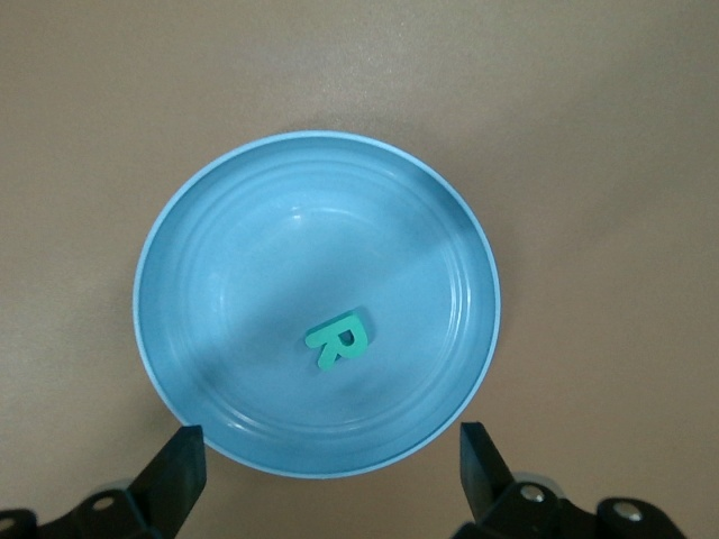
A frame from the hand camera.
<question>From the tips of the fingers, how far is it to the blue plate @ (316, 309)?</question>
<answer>I estimate 4.0 inches.</answer>
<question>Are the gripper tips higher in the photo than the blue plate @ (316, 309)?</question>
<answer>No.</answer>
